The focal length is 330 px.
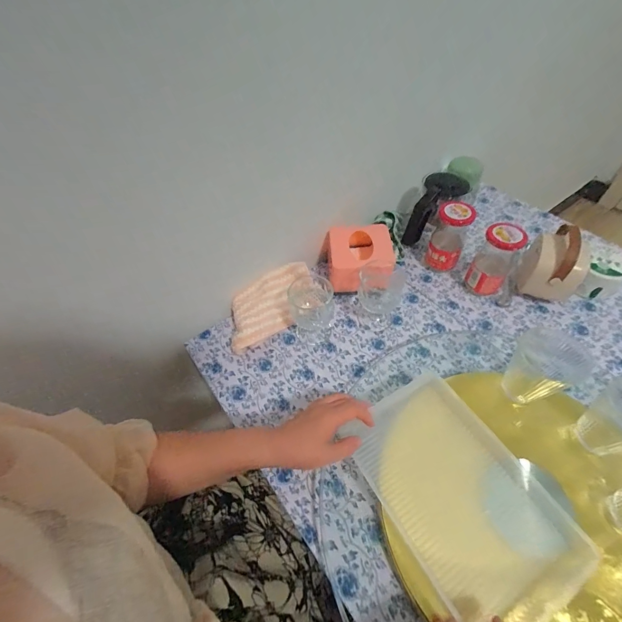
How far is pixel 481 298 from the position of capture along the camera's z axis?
592 millimetres

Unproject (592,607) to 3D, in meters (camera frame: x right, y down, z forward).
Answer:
(0.282, 0.297, 0.328)

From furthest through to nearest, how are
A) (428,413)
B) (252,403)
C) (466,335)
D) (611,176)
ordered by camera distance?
(611,176)
(466,335)
(252,403)
(428,413)

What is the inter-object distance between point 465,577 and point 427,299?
400 millimetres

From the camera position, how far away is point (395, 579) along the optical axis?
0.360 metres

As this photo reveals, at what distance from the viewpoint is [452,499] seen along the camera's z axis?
1.242 feet

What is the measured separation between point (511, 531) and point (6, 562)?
1.421ft

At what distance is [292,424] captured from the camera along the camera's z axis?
36.7 cm

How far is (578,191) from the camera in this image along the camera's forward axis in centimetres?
159.8

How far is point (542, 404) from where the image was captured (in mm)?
458

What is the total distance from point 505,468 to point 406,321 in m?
0.257

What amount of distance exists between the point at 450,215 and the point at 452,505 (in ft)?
1.392

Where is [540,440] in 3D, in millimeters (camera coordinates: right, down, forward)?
(320, 181, 459)

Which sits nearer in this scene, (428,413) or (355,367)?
(428,413)

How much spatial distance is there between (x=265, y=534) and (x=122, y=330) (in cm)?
33.6

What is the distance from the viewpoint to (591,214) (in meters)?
1.619

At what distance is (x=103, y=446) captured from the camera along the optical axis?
0.308 m

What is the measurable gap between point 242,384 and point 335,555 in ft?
0.834

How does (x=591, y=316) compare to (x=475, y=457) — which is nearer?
(x=475, y=457)

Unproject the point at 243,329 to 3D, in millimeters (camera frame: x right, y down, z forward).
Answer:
(-107, 29, 519)

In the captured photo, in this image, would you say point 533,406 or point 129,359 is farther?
point 129,359

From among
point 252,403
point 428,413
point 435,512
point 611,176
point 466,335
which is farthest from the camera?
point 611,176

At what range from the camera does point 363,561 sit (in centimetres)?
37.0
